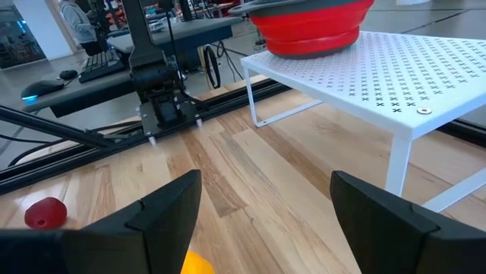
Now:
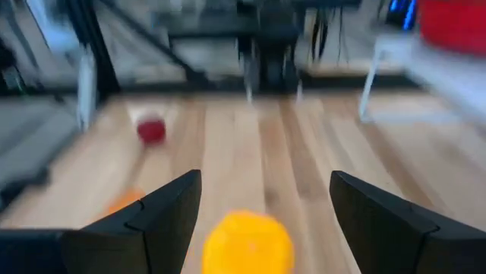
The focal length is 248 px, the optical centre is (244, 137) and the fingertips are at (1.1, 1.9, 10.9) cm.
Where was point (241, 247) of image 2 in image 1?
out of view
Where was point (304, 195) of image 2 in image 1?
[225, 214]
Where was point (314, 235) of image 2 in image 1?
[242, 248]
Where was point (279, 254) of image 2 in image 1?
out of view
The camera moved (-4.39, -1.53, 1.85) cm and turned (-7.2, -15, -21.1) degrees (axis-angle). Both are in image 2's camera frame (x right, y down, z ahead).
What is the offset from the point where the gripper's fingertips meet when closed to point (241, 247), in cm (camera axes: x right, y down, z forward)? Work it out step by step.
Match in image 1: out of view, so can't triangulate
Estimated depth ≈ 17.6 cm
Right of the camera = (x - centre x) * depth / focal length = (241 - 244) * 17.6 / 248 = -0.2 cm
Down from the camera = (y - centre y) * depth / focal length = (247 - 137) * 17.6 / 248 = 7.8 cm
Offset = (right, down, depth) - fingertips = (-0.2, 7.8, 17.6) - (1.1, 1.9, 10.9) = (-1.3, 5.9, 6.7) cm
Would closing now pinch that exact spot? no
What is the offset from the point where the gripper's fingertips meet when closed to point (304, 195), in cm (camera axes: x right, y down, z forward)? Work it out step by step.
Match in image 1: (225, 214)
Lens distortion: small
Without the rotation = (225, 214) rotated by (7.2, 15, 21.1) degrees = (268, 182)
Shift in x = 268 - 304 = -36 px
Pixels from centre = 268 - 244 = 24 px
Depth = (focal length * move right - pixels from centre * move ahead) / shift = (248 * (-4.39) - 24 * 1.85) / (-36) = (-1088.72 - 44.4) / (-36) = -1133.12 / (-36) = 31.5 cm
Right of the camera = (x - centre x) * depth / focal length = (304 - 244) * 31.5 / 248 = 7.6 cm
Down from the camera = (y - centre y) * depth / focal length = (195 - 137) * 31.5 / 248 = 7.4 cm
Offset = (right, down, depth) - fingertips = (7.6, 7.4, 31.5) - (1.1, 1.9, 10.9) = (6.5, 5.5, 20.6) cm
Would closing now pinch that exact spot? no
